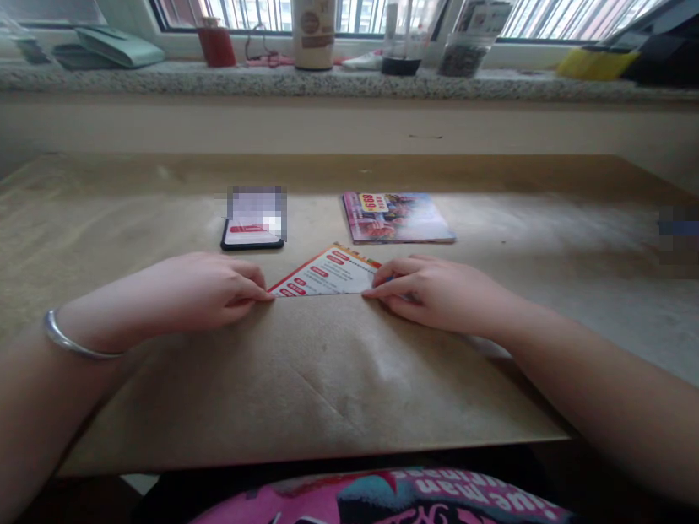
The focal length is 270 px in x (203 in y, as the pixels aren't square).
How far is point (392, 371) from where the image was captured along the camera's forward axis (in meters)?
0.247

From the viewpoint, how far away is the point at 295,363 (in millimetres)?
241

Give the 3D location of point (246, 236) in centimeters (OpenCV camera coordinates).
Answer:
(-13.4, -4.4, 33.9)

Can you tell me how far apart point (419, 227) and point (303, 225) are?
164 millimetres

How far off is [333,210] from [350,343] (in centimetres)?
25.0

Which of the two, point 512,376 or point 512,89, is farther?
point 512,89

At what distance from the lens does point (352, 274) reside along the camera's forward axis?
1.051 feet

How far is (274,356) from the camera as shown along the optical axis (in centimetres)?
24.2

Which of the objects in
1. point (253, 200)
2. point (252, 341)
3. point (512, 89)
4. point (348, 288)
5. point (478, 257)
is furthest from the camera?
point (512, 89)

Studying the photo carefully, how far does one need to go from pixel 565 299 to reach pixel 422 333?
0.566ft

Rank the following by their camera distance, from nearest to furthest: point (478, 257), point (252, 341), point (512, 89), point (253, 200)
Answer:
point (252, 341), point (478, 257), point (253, 200), point (512, 89)

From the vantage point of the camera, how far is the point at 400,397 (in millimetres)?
232

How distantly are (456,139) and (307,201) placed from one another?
0.373 meters

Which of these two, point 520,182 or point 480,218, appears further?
point 520,182

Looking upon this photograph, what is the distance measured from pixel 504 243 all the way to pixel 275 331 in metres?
0.333

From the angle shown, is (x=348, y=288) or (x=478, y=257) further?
(x=478, y=257)

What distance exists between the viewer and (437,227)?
1.299 ft

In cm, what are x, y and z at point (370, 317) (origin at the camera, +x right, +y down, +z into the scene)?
(2.1, 7.6, 28.5)

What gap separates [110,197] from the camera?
38.2 cm

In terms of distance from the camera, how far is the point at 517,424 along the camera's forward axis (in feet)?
0.751

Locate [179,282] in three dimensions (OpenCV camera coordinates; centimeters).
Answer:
(-12.2, 2.0, 18.4)

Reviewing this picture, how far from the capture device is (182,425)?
19.7 centimetres

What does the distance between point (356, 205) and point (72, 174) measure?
1.597 ft
